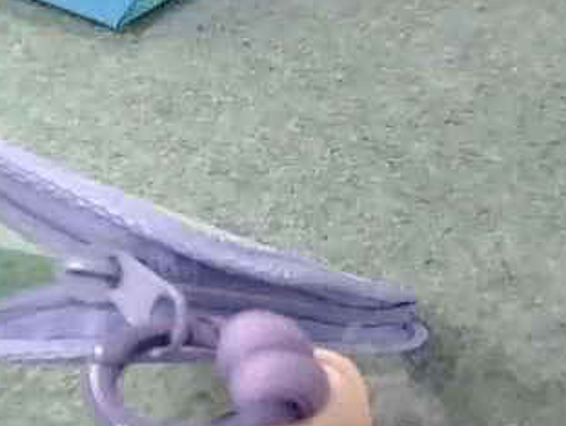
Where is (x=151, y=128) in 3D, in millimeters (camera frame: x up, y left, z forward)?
(42, 65, 429)

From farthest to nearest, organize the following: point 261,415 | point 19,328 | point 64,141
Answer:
point 64,141 > point 19,328 > point 261,415

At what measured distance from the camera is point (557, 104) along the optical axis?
37.7 cm

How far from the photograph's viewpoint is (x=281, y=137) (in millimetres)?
401

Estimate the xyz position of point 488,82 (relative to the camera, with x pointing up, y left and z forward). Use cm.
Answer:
(6.4, -10.1, 39.9)

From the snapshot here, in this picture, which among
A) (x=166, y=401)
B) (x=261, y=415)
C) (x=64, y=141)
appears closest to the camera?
(x=261, y=415)

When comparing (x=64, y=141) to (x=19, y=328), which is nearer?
(x=19, y=328)

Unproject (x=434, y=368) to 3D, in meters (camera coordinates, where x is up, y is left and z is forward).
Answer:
(-0.056, -0.054, 0.288)

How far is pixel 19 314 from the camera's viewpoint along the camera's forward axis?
0.125 meters

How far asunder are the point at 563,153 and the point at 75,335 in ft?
0.922

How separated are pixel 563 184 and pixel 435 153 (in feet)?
0.197

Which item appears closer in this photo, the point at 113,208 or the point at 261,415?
the point at 261,415

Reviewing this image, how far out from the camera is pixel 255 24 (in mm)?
480

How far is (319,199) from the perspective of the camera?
36.5 cm

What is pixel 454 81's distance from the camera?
406mm

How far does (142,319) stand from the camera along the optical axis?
0.120 metres

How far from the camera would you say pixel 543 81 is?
15.42 inches

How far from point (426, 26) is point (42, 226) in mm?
350

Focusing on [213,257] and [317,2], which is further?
[317,2]

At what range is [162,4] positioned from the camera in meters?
0.516

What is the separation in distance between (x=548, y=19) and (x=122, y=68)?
9.15 inches

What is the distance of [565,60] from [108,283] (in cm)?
33.3

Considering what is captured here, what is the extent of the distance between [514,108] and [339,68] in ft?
0.320
